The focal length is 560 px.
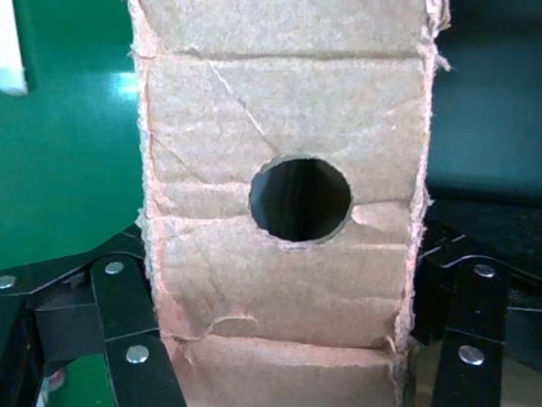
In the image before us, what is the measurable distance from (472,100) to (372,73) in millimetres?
344

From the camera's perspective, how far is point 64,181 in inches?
59.52

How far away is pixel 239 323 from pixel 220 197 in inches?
1.09

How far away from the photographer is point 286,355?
11.7cm

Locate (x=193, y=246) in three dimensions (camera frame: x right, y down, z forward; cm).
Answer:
(-1.6, 0.8, 11.1)

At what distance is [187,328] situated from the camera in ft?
0.386

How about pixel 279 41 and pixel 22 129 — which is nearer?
pixel 279 41

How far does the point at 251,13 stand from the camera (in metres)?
0.096

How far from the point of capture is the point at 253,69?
9.9cm

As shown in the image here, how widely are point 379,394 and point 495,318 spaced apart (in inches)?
1.11

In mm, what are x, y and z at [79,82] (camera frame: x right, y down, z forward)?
(-480, -303, 1355)

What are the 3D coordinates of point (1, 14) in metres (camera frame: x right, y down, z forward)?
(-0.659, -0.462, 1.299)

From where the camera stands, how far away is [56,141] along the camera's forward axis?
145.7 cm

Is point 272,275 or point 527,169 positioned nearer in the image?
point 272,275

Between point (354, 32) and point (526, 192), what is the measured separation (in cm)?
37.2

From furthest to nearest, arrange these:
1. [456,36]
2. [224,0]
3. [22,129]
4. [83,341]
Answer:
[22,129] → [456,36] → [83,341] → [224,0]

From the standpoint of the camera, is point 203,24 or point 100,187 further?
point 100,187

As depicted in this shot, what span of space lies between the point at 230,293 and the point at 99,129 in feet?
4.513

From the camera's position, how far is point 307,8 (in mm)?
95

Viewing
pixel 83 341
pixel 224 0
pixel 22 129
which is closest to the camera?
pixel 224 0

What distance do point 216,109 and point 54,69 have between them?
140.3 cm

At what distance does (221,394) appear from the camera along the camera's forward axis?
0.397 ft

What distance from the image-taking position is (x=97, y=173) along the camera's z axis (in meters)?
1.469
